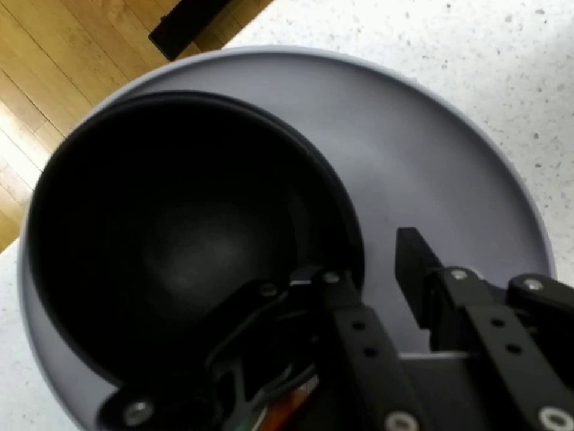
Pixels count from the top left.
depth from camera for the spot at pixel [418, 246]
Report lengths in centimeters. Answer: 16 cm from the camera.
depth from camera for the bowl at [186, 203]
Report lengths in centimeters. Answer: 20 cm from the camera.
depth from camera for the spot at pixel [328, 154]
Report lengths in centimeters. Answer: 20 cm from the camera.
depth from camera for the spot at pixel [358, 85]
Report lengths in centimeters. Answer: 19 cm from the camera.
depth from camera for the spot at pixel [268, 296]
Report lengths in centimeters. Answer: 12 cm from the camera.
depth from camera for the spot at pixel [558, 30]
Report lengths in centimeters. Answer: 18 cm from the camera.
